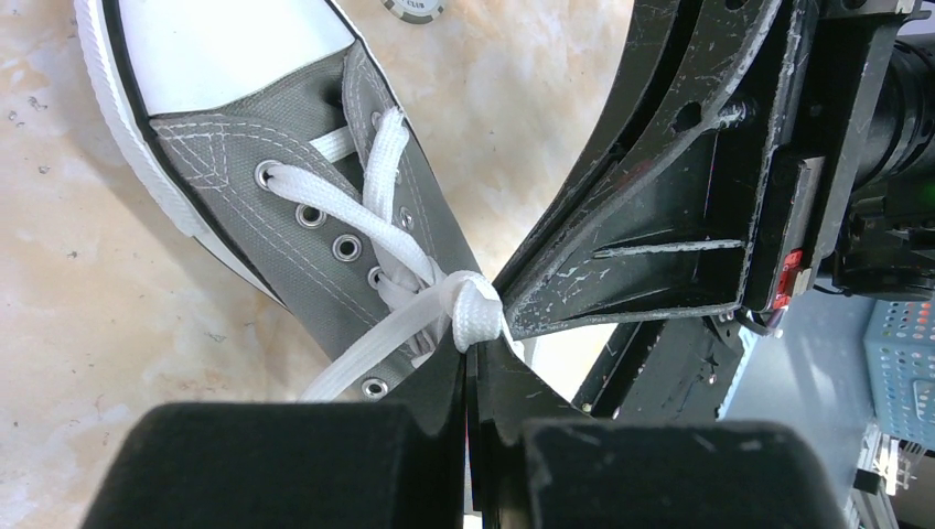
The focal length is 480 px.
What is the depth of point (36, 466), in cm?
14.3
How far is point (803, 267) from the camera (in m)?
0.146
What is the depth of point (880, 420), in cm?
70.1
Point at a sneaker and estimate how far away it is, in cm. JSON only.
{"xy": [248, 101], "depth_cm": 13.5}
